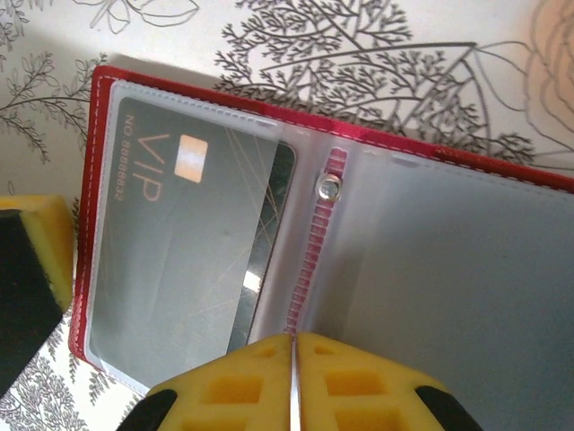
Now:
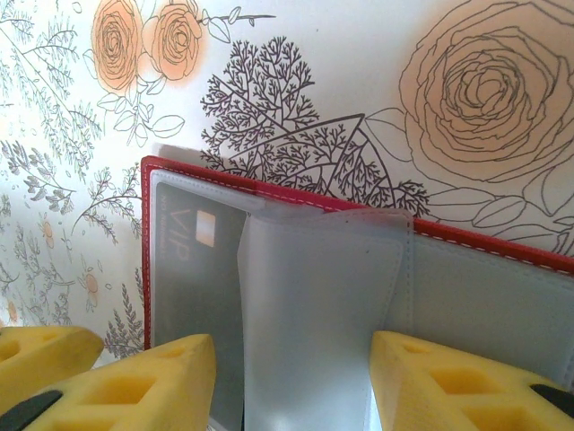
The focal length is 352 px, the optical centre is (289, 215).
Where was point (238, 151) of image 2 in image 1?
[277, 62]
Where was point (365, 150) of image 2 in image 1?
[465, 89]
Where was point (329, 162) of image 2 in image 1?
[412, 96]
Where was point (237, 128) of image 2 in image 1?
[282, 32]
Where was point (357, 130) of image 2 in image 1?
[461, 62]
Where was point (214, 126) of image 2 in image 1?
[247, 22]
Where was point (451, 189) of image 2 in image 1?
[566, 151]
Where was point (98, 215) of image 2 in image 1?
[19, 120]
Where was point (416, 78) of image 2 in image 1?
[560, 9]
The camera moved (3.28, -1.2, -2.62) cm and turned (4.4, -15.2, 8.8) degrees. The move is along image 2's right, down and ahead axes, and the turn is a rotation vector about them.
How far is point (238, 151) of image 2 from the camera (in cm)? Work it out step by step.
Same point in image 1: (277, 62)
Lens distortion: small
Without the rotation = (277, 62) rotated by (-4.4, 15.2, -8.8) degrees = (349, 87)
Disparity in x = 349 − 238 = 111 px
Pixels from centre = 349 − 289 = 60 px
Depth = (focal length × move right − pixels from centre × move ahead) / disparity = (352 × 3.28 − 60 × (-2.62)) / 111 = (1154.56 − (-157.2)) / 111 = 1311.76 / 111 = 11.8 cm
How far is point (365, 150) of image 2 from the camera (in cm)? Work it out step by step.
Same point in image 1: (465, 89)
Lens distortion: small
Without the rotation = (465, 89) rotated by (-4.4, 15.2, -8.8) degrees = (570, 62)
Disparity in x = 570 − 365 = 205 px
Pixels from centre = 570 − 289 = 281 px
Depth = (focal length × move right − pixels from centre × move ahead) / disparity = (352 × 3.28 − 281 × (-2.62)) / 205 = (1154.56 − (-736.22)) / 205 = 1890.78 / 205 = 9.2 cm
